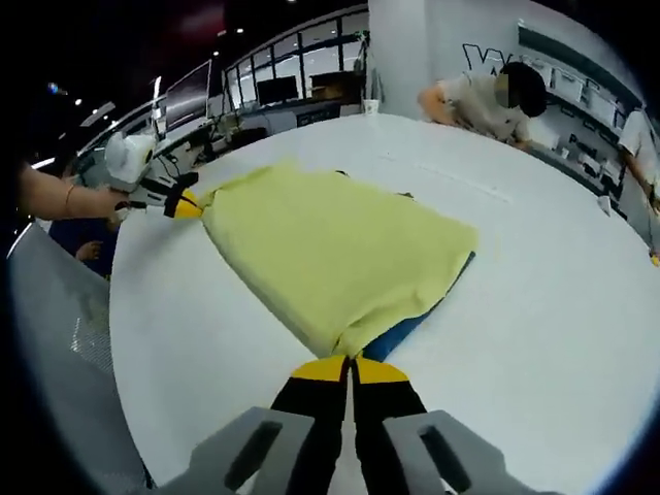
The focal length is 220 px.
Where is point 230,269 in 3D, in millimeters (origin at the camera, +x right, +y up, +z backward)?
(-115, -12, -209)

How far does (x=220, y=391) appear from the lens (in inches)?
4.77

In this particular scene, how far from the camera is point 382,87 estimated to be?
188.8 centimetres

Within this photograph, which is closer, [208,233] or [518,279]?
[518,279]

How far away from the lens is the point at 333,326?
140 mm

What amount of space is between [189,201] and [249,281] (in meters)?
0.202

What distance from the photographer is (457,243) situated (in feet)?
0.659

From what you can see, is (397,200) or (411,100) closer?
(397,200)

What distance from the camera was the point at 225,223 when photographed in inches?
10.05

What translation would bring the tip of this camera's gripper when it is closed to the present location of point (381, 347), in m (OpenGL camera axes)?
(0.015, -0.002, -0.004)

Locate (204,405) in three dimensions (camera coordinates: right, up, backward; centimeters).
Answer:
(-10.1, -11.0, -11.1)

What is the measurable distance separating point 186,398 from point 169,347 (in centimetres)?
5.7

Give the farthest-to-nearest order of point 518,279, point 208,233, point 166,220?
point 166,220 > point 208,233 > point 518,279

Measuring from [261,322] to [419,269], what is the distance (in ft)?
0.447

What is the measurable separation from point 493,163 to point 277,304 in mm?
578

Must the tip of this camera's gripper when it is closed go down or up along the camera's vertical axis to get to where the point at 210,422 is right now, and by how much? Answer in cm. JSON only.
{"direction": "down", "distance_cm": 6.3}

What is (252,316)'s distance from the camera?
0.169 metres

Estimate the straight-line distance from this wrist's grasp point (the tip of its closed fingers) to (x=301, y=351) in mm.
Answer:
44

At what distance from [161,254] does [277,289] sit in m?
0.224

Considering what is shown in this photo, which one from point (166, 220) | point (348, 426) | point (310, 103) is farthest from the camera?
point (310, 103)

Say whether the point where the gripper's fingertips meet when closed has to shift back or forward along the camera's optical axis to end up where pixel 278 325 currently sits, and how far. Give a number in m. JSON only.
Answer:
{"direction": "forward", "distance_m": 0.034}

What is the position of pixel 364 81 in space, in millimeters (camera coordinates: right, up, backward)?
(272, 1955, -1824)

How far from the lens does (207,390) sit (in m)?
0.121

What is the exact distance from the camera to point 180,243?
0.838 feet

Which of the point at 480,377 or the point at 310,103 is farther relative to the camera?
the point at 310,103

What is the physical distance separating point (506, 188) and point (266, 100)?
9.205 ft

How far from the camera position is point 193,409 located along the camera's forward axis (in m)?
0.107
